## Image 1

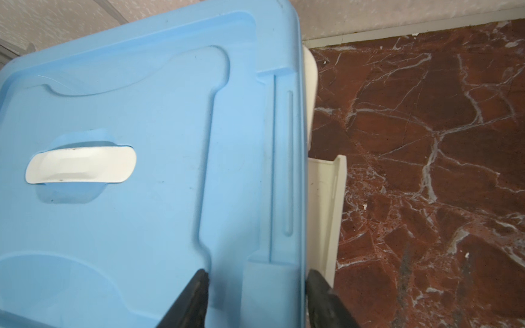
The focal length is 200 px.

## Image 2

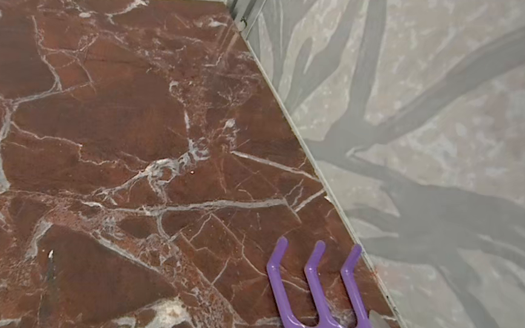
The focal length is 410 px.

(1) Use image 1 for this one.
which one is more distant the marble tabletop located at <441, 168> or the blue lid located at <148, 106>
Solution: The marble tabletop is more distant.
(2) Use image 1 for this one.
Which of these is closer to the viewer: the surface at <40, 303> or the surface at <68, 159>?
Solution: Pretty sure it's the surface at <40, 303>.
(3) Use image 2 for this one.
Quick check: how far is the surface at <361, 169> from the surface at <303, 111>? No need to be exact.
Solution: approx 10cm
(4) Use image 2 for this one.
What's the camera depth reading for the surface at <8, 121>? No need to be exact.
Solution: Close to 28cm.
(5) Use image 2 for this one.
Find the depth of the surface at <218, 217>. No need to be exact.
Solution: Around 32cm.
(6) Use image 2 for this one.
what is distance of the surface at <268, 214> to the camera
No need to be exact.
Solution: 35cm.
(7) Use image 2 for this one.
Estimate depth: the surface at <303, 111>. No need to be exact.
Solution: Its depth is about 51cm.
